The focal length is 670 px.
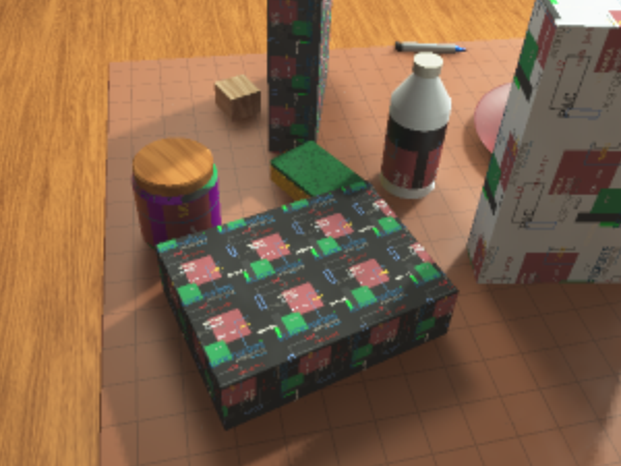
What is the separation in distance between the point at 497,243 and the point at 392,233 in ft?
0.34

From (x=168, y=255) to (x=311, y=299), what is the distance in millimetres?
136

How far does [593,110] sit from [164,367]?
0.42 meters

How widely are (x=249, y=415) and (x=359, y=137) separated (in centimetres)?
40.8

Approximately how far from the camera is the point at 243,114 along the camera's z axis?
859 mm

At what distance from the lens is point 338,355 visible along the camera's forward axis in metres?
0.56

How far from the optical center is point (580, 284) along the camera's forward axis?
681 millimetres

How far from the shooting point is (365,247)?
0.62 meters

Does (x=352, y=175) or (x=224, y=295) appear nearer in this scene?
(x=224, y=295)

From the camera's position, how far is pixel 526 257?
0.65 m

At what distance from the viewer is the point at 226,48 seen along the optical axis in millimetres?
2213

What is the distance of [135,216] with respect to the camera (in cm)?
73.1

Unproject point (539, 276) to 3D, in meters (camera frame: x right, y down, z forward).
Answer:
(0.234, 0.045, 0.672)

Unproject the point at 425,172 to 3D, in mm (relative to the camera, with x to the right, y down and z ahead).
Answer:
(129, -67, 740)

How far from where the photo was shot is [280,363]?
53.0cm
